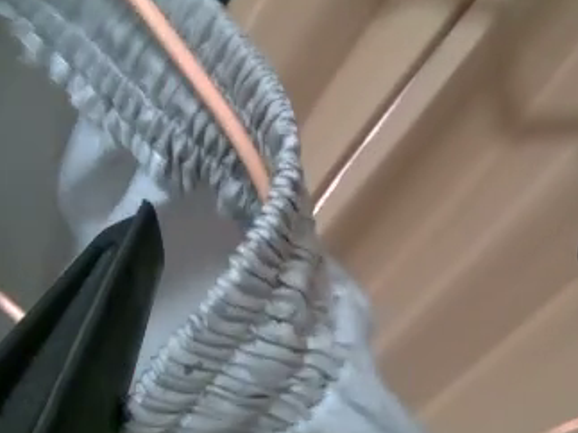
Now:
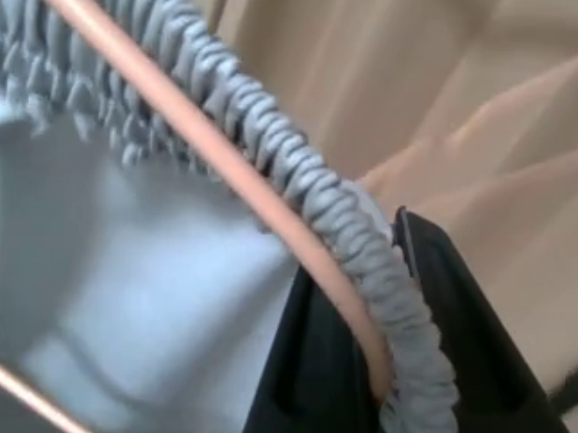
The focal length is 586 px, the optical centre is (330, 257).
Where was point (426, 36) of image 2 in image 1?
[559, 238]
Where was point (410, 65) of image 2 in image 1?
[533, 261]
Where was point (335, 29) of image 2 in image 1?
[461, 206]
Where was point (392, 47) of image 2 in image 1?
[518, 239]
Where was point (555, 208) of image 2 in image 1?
out of view
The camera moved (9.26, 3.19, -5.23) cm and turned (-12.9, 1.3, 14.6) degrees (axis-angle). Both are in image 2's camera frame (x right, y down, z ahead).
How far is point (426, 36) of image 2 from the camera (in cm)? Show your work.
In image 1: (559, 238)
Lens distortion: small
With the camera's turn undone = (559, 238) rotated by (12.9, -1.3, -14.6) degrees = (524, 46)
Shift in x = 524 - 426 = 98 px
Pixels from centre = 524 - 330 = 194 px
Depth = (focal length * move right - pixels from centre * move ahead) / shift = (586 * 9.26 - 194 * (-5.23)) / 98 = (5426.36 - (-1014.62)) / 98 = 6440.98 / 98 = 65.7 cm
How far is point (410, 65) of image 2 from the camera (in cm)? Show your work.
In image 1: (533, 261)
Lens distortion: small
With the camera's turn undone = (533, 261) rotated by (12.9, -1.3, -14.6) degrees = (502, 77)
Shift in x = 502 - 410 = 92 px
Pixels from centre = 502 - 330 = 172 px
Depth = (focal length * move right - pixels from centre * move ahead) / shift = (586 * 9.26 - 172 * (-5.23)) / 92 = (5426.36 - (-899.56)) / 92 = 6325.92 / 92 = 68.8 cm
